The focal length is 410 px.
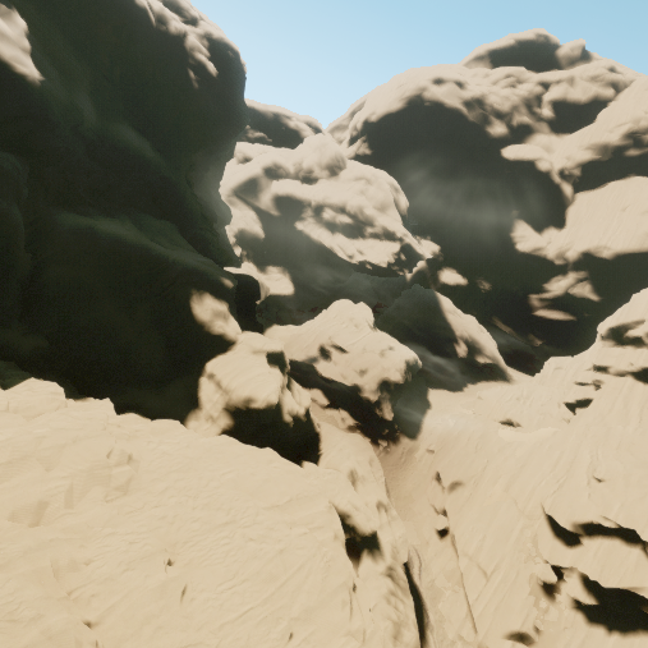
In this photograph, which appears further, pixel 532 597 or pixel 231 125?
pixel 231 125

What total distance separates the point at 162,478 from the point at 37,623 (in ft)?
25.7

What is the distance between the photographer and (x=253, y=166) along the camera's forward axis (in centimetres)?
7503

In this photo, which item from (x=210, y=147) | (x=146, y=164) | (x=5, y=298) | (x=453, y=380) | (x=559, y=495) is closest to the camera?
(x=5, y=298)

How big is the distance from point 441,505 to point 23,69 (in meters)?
45.3

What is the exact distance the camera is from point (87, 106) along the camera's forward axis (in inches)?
1284

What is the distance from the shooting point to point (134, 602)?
14.1m

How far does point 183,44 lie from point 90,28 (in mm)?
9628

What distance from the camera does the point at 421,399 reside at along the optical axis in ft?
179

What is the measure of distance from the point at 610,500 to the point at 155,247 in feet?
131

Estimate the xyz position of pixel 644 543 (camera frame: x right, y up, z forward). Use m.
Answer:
(21.23, -14.52, 26.37)

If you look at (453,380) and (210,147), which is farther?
(453,380)

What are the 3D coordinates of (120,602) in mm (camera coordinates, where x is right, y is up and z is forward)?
(-6853, -9409, 13945)

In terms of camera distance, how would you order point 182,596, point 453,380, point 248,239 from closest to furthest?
point 182,596 < point 453,380 < point 248,239

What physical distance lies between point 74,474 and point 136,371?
1246 cm

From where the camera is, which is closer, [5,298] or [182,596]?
[182,596]

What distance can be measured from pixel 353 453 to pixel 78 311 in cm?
2301

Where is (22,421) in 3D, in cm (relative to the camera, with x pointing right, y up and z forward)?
(-1320, -425, 1826)

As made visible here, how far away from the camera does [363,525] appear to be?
90.5 ft

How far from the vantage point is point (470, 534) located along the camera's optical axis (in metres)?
32.9

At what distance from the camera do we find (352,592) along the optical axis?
19.2 m

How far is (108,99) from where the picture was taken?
36490 millimetres

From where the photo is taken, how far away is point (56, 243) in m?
28.5
